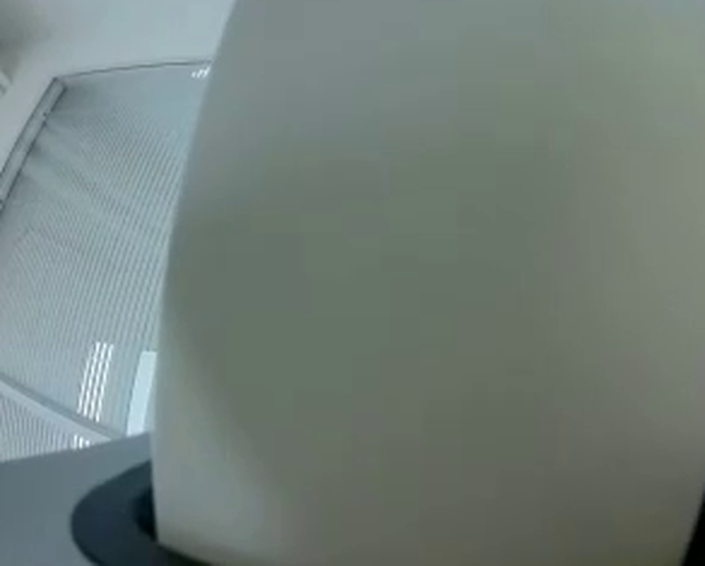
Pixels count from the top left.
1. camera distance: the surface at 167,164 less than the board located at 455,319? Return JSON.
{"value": false}
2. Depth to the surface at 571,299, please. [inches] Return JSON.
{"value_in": 1.8}
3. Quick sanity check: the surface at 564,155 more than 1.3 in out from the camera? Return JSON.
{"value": true}
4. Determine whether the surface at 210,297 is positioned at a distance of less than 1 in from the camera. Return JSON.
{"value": false}
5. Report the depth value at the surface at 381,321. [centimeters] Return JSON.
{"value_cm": 5.1}
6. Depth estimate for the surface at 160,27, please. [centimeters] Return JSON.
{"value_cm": 96.0}
